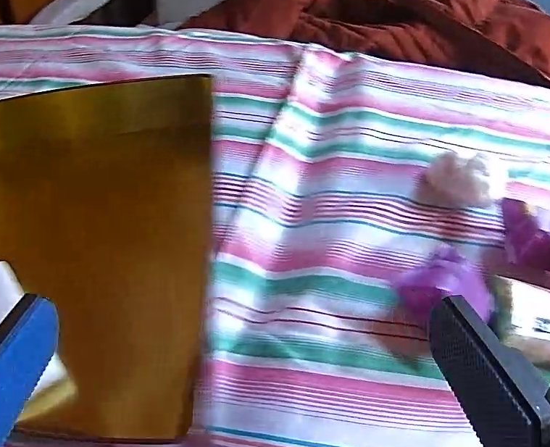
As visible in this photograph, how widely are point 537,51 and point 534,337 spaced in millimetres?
453

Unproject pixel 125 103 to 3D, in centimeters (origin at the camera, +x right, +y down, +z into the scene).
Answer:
(-12.4, -9.9, 34.7)

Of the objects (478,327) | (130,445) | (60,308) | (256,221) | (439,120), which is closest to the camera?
(478,327)

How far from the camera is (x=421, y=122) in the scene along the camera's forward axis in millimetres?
380

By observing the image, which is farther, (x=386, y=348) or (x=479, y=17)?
(x=479, y=17)

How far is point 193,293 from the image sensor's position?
10.45 inches

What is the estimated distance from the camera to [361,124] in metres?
0.371

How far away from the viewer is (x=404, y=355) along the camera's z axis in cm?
23.2

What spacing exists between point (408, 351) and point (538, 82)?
1.363 ft

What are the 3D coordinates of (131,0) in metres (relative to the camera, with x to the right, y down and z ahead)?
(-0.361, -0.561, 0.985)

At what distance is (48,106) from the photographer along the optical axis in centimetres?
34.4

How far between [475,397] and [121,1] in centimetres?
115.5

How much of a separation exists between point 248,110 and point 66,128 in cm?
16.7

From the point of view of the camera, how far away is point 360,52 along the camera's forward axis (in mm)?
522

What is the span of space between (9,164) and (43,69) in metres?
0.191

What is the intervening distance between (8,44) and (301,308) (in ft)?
1.944

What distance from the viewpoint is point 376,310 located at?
253mm

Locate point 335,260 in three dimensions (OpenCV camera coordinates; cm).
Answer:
(3.8, 2.3, 27.5)

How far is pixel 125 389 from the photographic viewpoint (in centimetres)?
22.3

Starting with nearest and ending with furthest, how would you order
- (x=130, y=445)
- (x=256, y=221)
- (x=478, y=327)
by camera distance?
1. (x=478, y=327)
2. (x=130, y=445)
3. (x=256, y=221)

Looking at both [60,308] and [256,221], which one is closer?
[60,308]

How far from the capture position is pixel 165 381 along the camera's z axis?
0.227 meters
